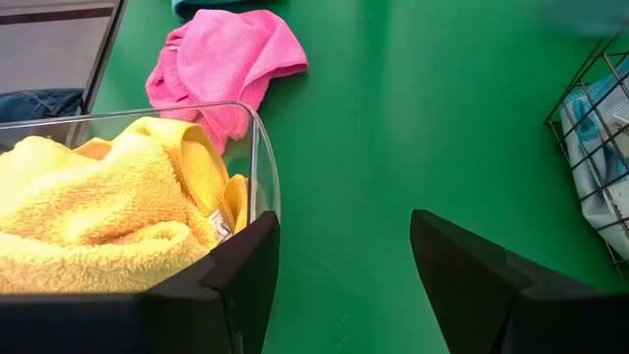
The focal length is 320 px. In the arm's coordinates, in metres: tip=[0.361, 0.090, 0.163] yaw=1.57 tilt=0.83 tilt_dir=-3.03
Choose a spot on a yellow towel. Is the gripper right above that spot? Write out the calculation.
Yellow towel: at (108, 221)
Where the gripper would land: (352, 293)
Offset right in the picture: about -0.113 m
Offset up in the picture: about 0.017 m
Picture right, in the arm's axes = (cos(yaw), sin(yaw)) = (cos(1.57), sin(1.57)) = (0.001, 1.000)
Picture up, in the arm's axes = (-sin(yaw), cos(yaw)) = (-1.000, 0.001)
Move = offset right * picture right + offset up * picture up = -0.113 * (0.001, 1.000) + 0.017 * (-1.000, 0.001) = (-0.017, -0.113) m
Goal = tip + move = (0.361, 0.090) + (-0.017, -0.113) = (0.344, -0.023) m
Distance to move = sqrt((-0.017)^2 + (-0.113)^2) = 0.114 m
Lined up (within 0.02 m)? 0.114 >= 0.02, so no
